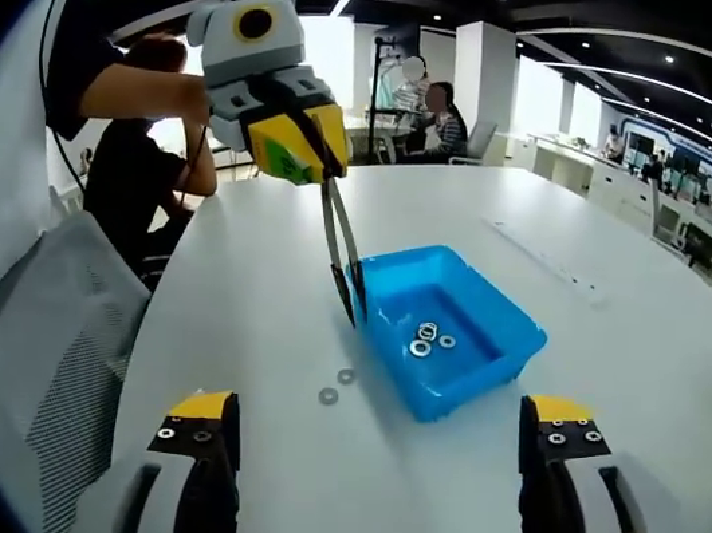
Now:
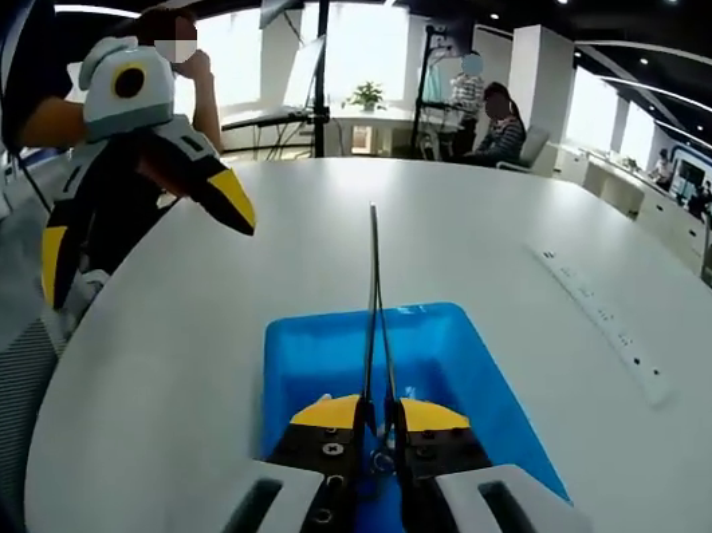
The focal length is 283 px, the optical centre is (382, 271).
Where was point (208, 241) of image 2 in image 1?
[244, 240]
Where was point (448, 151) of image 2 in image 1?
[402, 153]
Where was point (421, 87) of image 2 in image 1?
[374, 96]
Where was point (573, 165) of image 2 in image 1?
[522, 151]
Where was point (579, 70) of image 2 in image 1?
[523, 59]
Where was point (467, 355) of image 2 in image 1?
[456, 271]
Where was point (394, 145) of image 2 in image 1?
[354, 152]
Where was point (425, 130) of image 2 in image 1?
[380, 135]
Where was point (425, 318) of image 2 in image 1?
[428, 255]
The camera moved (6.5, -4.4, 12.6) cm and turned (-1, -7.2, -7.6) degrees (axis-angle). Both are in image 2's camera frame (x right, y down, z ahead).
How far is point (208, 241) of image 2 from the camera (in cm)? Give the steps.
In image 1: (244, 240)
Lens distortion: too large to triangulate
Estimated depth ~ 31.5 cm
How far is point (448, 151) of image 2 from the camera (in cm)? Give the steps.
In image 1: (402, 153)
Lens distortion: too large to triangulate
Estimated depth ~ 222.5 cm
